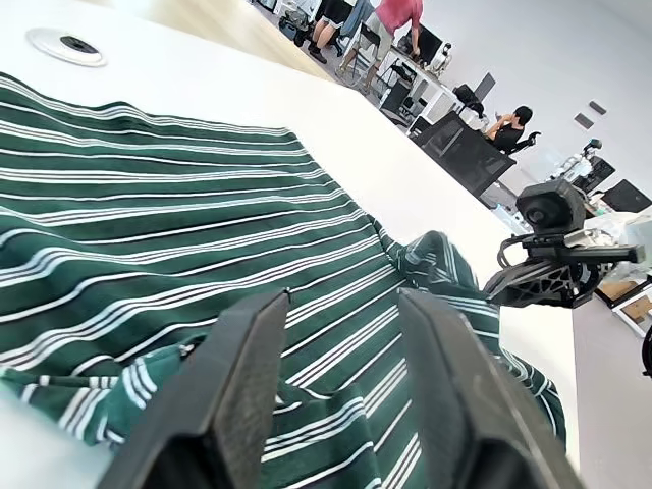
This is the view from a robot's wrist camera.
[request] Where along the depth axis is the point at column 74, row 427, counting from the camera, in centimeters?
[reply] 11.4 cm
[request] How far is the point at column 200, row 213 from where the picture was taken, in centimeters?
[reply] 21.9 cm
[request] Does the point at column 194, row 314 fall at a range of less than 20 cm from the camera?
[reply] yes
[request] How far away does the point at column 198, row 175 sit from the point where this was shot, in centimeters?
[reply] 25.2 cm
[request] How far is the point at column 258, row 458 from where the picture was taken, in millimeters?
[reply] 70 mm
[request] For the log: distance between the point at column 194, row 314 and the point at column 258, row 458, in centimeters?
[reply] 11.0 cm
